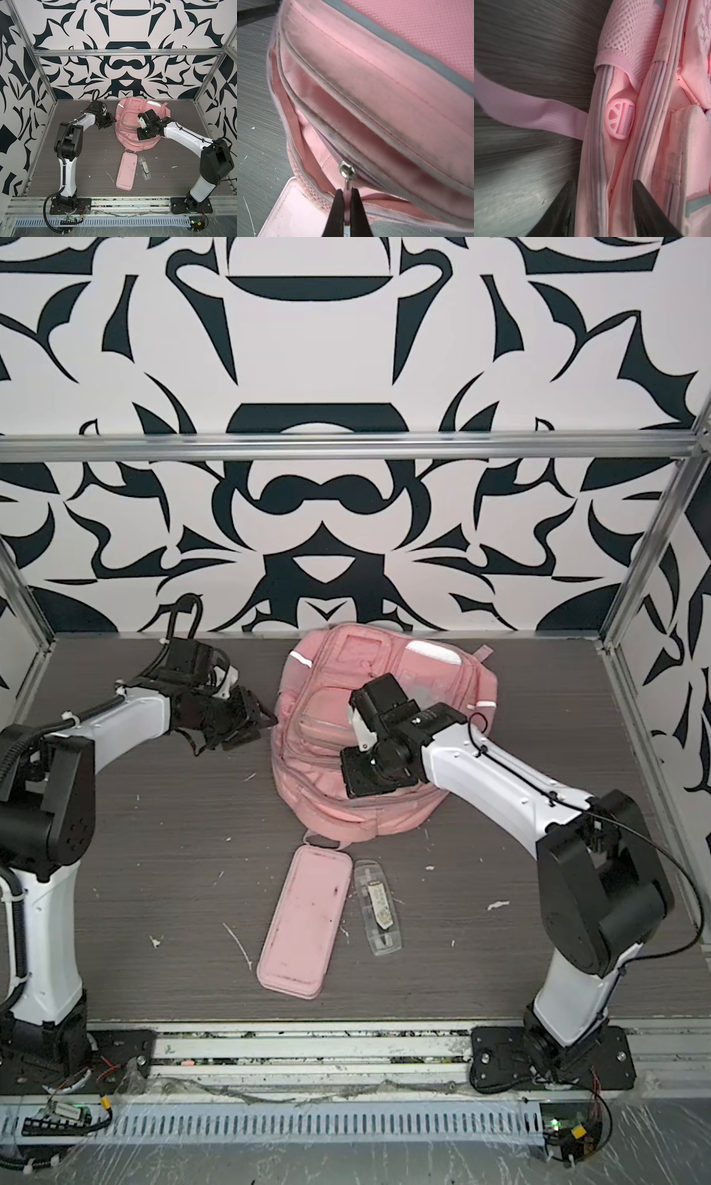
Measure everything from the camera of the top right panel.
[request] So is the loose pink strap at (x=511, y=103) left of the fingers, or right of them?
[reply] left
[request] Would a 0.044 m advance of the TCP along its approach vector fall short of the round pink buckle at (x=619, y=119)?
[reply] no
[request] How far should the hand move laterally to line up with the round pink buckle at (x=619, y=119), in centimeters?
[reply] right 1.4 cm
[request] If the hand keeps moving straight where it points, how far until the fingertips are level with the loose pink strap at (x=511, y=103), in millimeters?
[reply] 23 mm
